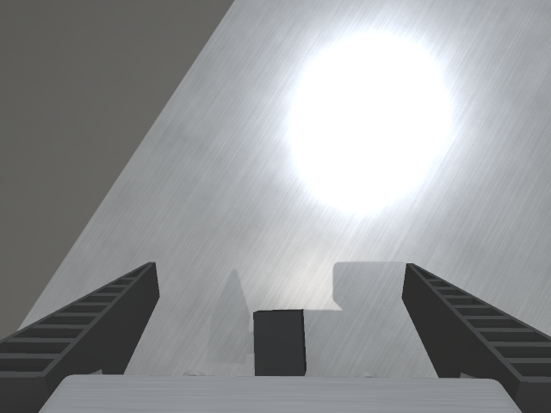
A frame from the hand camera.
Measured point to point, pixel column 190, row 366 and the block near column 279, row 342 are 0.073 m apart.
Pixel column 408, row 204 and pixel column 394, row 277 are 0.053 m apart.
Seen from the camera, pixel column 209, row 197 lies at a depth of 0.275 m.
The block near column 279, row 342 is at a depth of 0.227 m.
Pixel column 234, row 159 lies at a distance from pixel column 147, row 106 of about 0.986 m.
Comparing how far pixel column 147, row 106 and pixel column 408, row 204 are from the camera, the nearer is pixel column 408, row 204.
